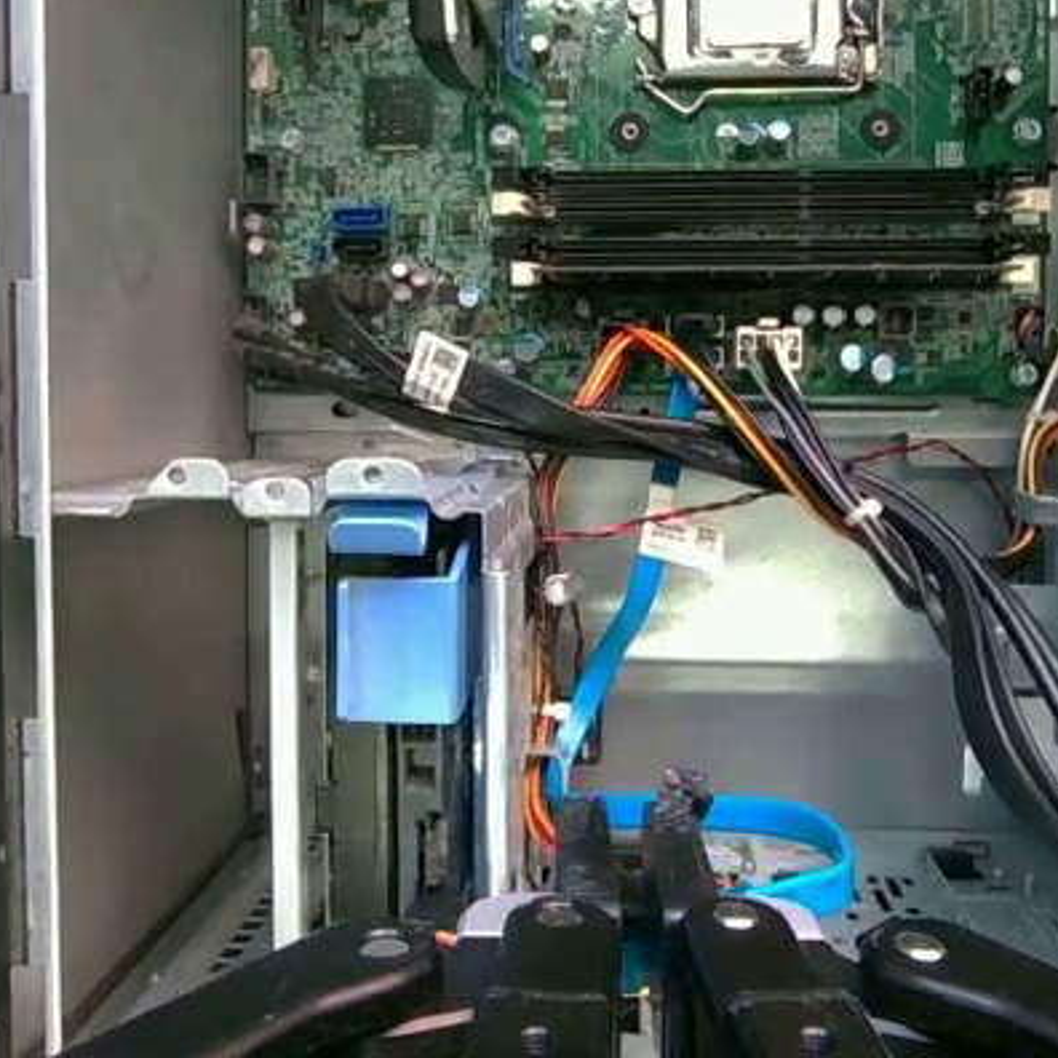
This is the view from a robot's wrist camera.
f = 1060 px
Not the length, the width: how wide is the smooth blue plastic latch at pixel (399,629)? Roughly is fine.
1 inch
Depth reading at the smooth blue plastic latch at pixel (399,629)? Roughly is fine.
7 inches
